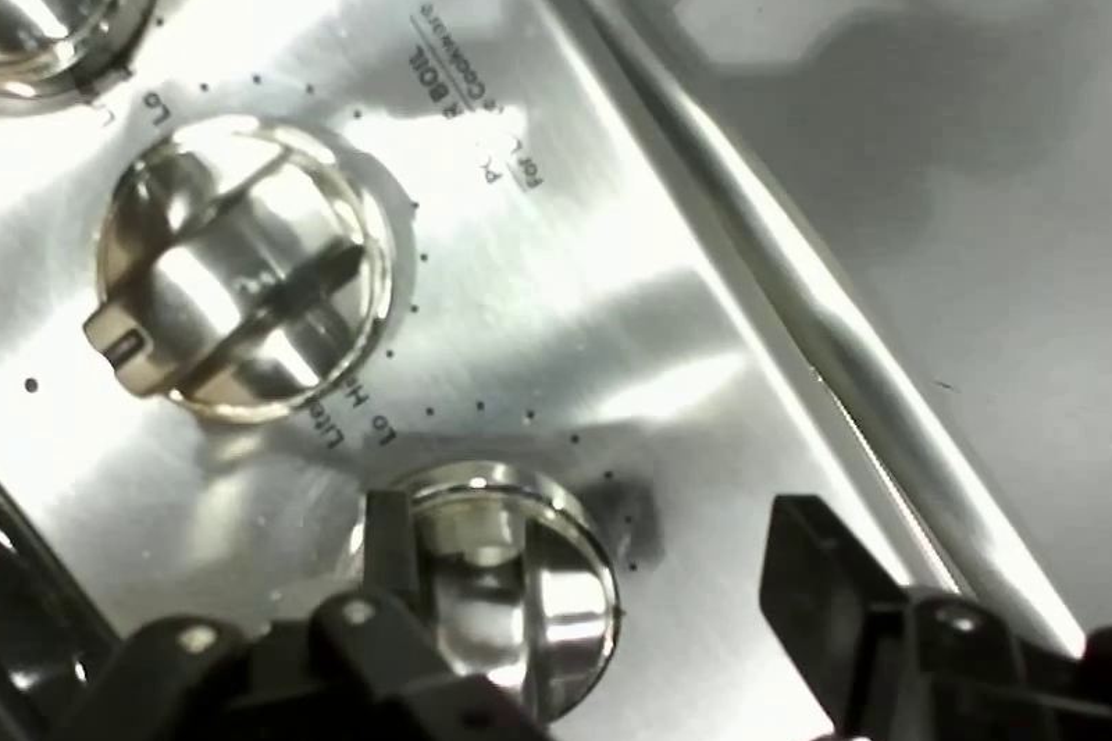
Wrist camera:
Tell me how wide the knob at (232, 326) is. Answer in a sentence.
I'd estimate 5.2 centimetres.
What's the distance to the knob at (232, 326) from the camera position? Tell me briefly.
Depth: 16.4 centimetres.
